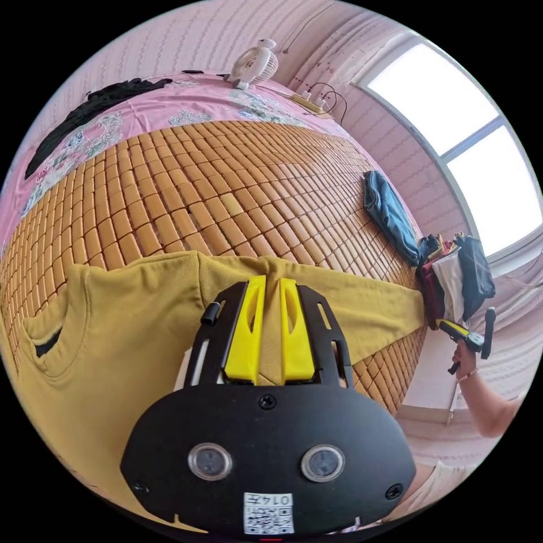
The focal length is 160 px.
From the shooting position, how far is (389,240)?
0.45 metres

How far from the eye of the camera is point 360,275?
329mm

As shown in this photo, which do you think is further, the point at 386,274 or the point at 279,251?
the point at 386,274

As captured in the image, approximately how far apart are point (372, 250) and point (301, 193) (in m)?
0.24

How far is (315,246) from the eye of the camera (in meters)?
0.29

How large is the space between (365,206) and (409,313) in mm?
364

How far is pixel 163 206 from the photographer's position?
0.646 ft

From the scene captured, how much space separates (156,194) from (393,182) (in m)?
1.98

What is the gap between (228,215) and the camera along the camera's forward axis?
240 millimetres

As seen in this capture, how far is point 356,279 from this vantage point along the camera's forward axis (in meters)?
0.29

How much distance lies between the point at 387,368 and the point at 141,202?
0.61 metres

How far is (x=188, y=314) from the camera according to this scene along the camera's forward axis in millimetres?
159

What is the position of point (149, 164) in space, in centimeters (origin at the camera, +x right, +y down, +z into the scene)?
(-23.6, -21.2, 19.9)

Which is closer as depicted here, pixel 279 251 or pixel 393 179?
pixel 279 251

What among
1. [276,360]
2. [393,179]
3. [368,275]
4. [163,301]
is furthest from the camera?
[393,179]

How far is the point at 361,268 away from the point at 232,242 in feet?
0.95

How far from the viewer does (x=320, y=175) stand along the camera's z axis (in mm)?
385

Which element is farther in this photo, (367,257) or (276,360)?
(367,257)

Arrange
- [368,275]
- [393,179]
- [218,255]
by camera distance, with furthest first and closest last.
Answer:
[393,179]
[368,275]
[218,255]

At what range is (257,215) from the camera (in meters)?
0.26

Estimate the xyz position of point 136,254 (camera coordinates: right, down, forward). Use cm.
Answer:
(-18.7, -2.9, 16.7)

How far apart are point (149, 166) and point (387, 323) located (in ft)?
1.95

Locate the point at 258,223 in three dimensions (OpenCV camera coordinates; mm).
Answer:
(-26, -90, 259)
